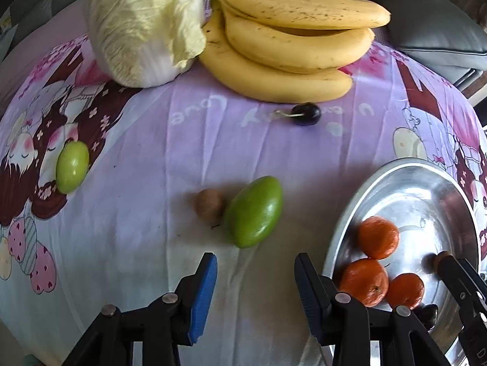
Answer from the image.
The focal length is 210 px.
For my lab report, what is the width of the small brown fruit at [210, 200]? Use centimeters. Somewhere near 2.2 centimeters.
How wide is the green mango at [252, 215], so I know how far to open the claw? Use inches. About 1.3 inches across.
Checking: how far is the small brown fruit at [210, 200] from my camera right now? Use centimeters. That's 14.8 centimeters.
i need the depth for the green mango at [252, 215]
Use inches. 5.4 inches or so.
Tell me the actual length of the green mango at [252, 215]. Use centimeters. Roughly 4.8 centimeters at its longest.
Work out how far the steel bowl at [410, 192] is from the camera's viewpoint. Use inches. It's about 6.7 inches away.
